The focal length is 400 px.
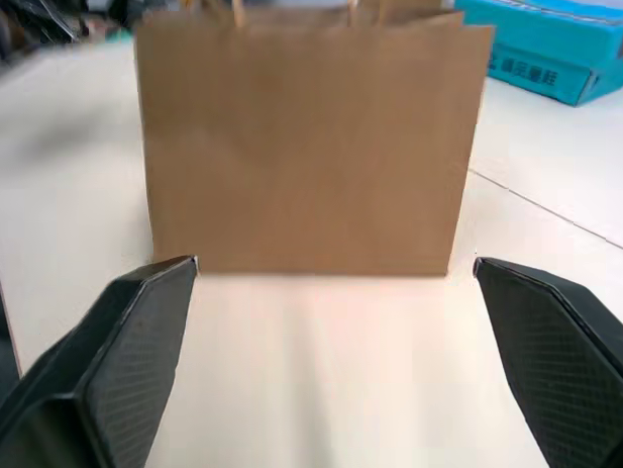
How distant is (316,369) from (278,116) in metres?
0.141

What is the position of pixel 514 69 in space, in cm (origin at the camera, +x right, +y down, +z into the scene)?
(29.7, -24.1, 58.1)

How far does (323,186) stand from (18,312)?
0.666 feet

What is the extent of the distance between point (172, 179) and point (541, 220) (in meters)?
0.286

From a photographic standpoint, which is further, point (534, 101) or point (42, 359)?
point (534, 101)

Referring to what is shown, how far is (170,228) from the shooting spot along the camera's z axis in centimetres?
24.3

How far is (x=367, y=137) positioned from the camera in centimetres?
22.5

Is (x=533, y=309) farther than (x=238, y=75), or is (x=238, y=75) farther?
(x=238, y=75)

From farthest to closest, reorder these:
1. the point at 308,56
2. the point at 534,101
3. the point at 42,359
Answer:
1. the point at 534,101
2. the point at 308,56
3. the point at 42,359

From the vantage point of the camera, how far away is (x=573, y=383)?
0.065 meters

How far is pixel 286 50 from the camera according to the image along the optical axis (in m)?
0.207

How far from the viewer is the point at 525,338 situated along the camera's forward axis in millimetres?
79

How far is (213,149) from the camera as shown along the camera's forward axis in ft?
0.740

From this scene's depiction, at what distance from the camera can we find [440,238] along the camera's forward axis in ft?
0.829

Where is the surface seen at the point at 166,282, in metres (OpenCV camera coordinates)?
(-0.029, 0.010, 0.080)

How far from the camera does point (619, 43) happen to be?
1.656 feet

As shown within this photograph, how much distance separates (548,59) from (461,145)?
43.9 centimetres

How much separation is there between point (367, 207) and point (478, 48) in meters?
0.103

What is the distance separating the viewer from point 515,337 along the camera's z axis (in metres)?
0.083

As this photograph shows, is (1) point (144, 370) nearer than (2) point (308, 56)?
Yes

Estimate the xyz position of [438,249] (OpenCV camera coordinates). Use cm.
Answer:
(8.2, 0.9, 25.6)

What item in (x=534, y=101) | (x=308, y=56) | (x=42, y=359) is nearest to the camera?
(x=42, y=359)

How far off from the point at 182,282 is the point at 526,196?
342mm
